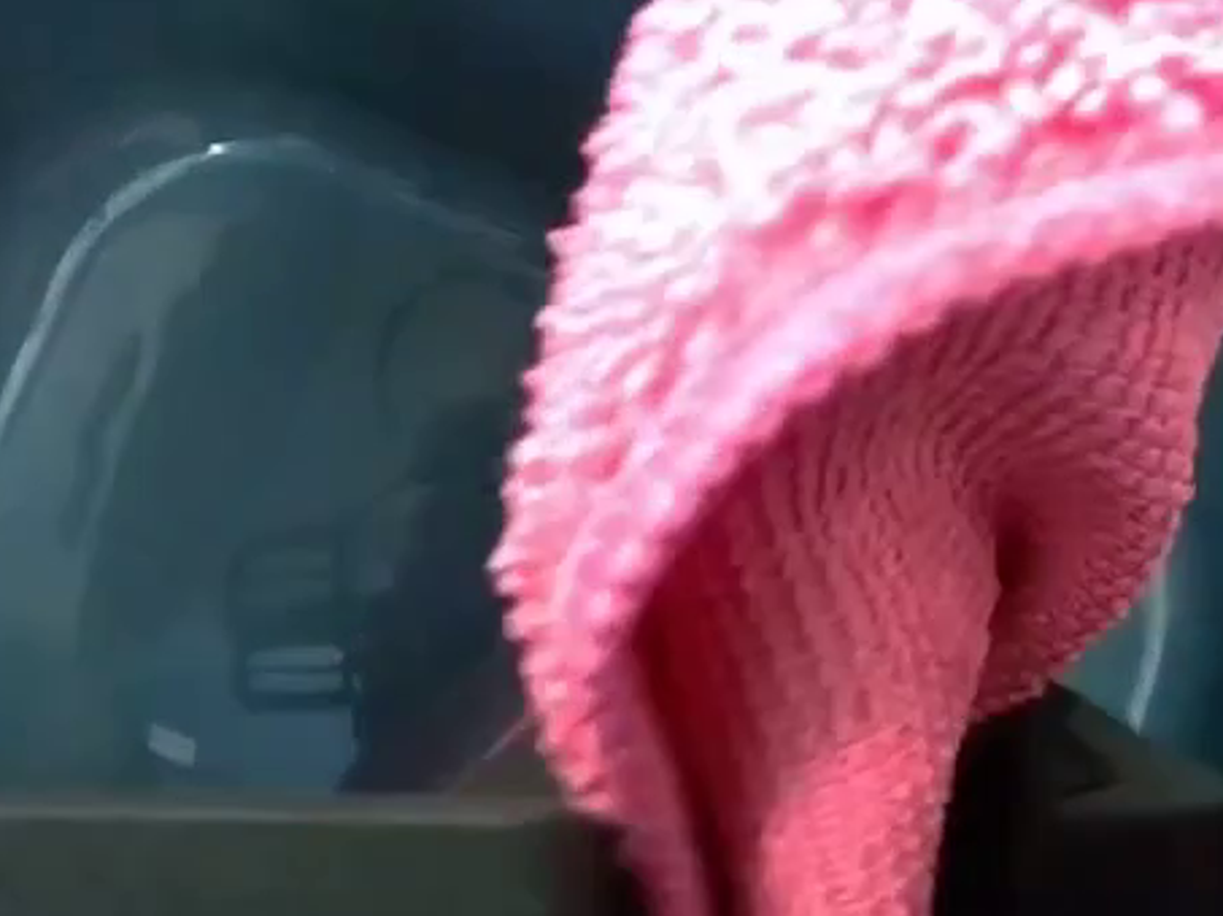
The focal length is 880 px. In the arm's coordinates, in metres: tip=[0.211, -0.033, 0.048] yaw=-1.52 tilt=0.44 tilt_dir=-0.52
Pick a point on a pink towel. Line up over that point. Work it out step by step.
Pink towel: pixel (938, 444)
Where the gripper would land: (697, 580)
Offset right in the image: about -0.007 m, ignoring height (the point only appears right of the landing spot because of the viewpoint)
Offset up in the image: about 0.019 m
Image right, in the arm's axes = (cos(yaw), sin(yaw)) = (cos(-1.52), sin(-1.52)) = (0.051, -0.999)
Image up, in the arm's axes = (-sin(yaw), cos(yaw)) = (0.999, 0.051)
Move = offset right * image right + offset up * image up = -0.007 * (0.051, -0.999) + 0.019 * (0.999, 0.051) = (0.019, 0.008) m
Target = tip + move = (0.211, -0.033) + (0.019, 0.008) = (0.230, -0.025) m
Distance to move = sqrt(0.019^2 + 0.008^2) = 0.021 m
Lined up already (within 0.02 m)? 0.021 >= 0.02, so no
